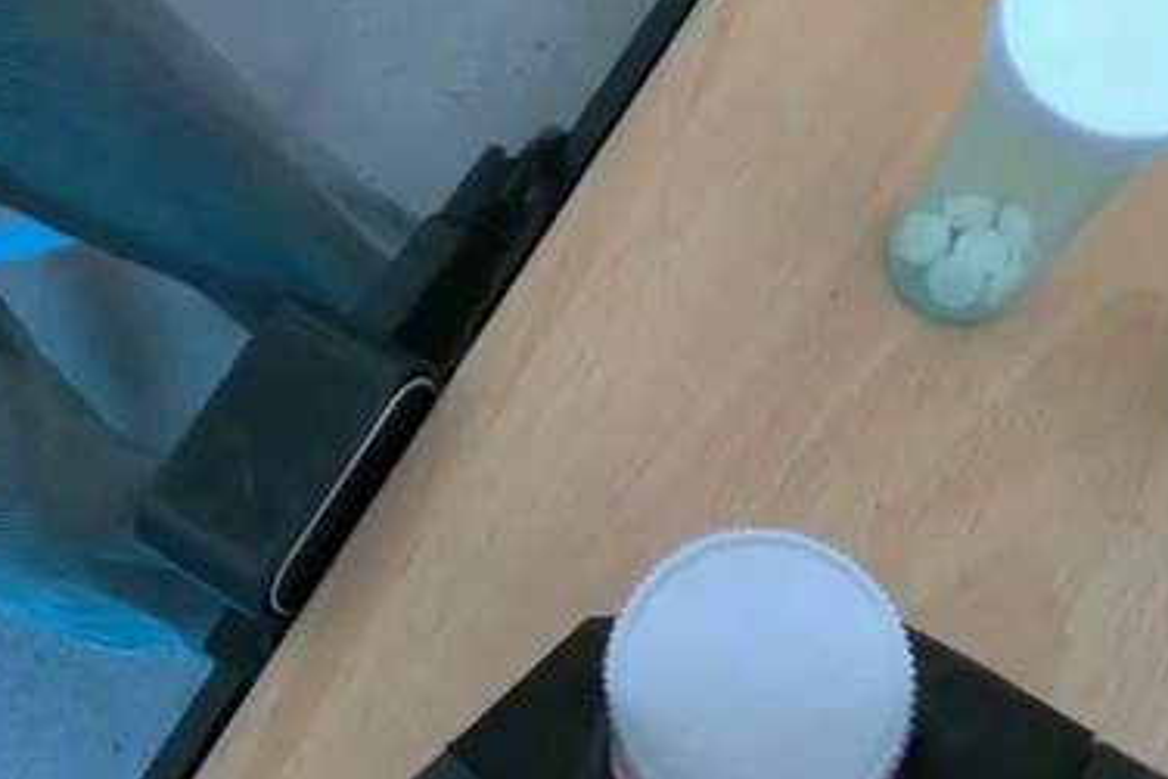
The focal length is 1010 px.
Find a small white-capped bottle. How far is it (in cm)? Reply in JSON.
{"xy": [1113, 51], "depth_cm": 10.4}
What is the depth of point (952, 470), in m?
0.159
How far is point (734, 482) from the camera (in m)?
0.159
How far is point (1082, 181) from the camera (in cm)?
11.4
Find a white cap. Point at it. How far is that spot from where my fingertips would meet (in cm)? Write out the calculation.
Where the fingertips would meet: at (753, 665), depth: about 10.9 cm
White cap: at (762, 678), depth: about 8.4 cm
Ahead = object depth - fingertip depth = 8.4 - 10.9 = -2.5 cm
Right of the fingertips: about -0.2 cm
Down from the fingertips: about -0.3 cm
Distance = sqrt(ahead^2 + right^2 + down^2) = sqrt((-2.5)^2 + (-0.2)^2 + (-0.3)^2) = 2.5 cm
